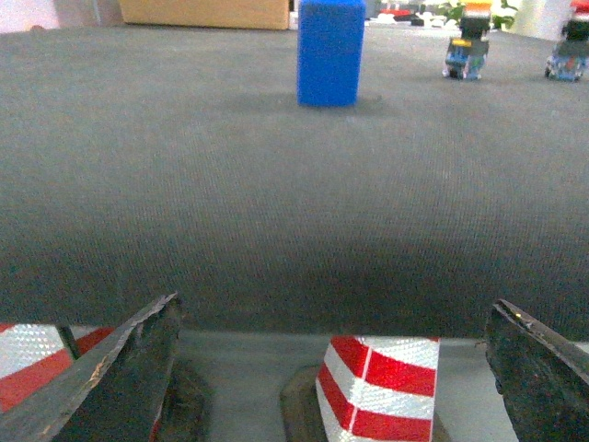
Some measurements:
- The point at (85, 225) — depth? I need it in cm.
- around 17.2 cm
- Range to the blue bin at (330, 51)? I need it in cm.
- around 28.2 cm
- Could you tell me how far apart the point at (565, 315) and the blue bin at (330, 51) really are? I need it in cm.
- around 23.2 cm
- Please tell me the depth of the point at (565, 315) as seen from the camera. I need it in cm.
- around 17.1 cm
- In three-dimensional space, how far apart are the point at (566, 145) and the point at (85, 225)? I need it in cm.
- around 29.1 cm
